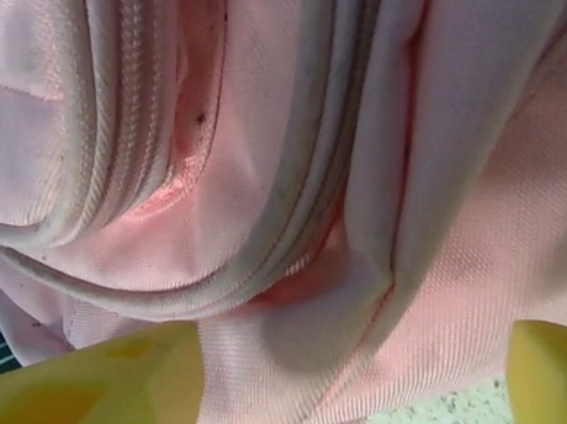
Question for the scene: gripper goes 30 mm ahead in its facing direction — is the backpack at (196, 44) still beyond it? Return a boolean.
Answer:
false
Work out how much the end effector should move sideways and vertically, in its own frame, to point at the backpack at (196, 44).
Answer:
You'd move 25 mm to the left and 45 mm up.
